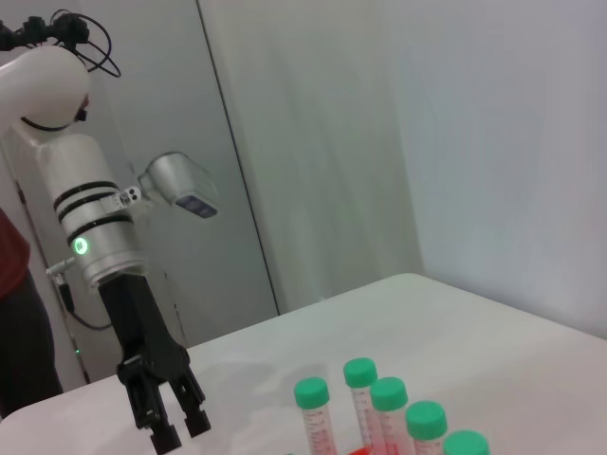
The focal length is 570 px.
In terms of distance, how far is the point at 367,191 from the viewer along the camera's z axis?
126.4 centimetres

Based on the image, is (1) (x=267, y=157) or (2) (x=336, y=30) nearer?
(2) (x=336, y=30)

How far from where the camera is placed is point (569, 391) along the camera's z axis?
1.645 feet

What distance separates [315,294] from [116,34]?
37.27 inches

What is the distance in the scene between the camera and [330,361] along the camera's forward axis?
2.123ft

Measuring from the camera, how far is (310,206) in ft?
5.072

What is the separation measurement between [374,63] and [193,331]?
45.36 inches

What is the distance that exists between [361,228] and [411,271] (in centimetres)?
18.1

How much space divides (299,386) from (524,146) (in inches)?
16.05

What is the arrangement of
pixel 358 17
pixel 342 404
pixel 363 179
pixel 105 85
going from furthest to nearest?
pixel 105 85
pixel 363 179
pixel 358 17
pixel 342 404

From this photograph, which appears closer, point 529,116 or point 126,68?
point 529,116

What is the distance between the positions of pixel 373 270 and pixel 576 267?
2.513 ft

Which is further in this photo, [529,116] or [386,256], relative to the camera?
[386,256]

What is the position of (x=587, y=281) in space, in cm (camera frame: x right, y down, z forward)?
(28.2, 5.3, 58.9)

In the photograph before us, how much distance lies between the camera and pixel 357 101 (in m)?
1.194

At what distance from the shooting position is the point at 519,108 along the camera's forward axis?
1.993 feet

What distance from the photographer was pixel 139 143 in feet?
5.692

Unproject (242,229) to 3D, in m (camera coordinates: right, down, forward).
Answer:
(-0.227, 0.002, 1.933)

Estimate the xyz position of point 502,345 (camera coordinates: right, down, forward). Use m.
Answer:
(0.202, 0.122, 0.606)

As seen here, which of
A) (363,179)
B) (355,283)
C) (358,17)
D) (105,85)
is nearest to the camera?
(358,17)

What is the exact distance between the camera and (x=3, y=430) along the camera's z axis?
0.643m

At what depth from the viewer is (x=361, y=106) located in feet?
3.888

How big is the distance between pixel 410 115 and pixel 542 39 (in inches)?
10.06
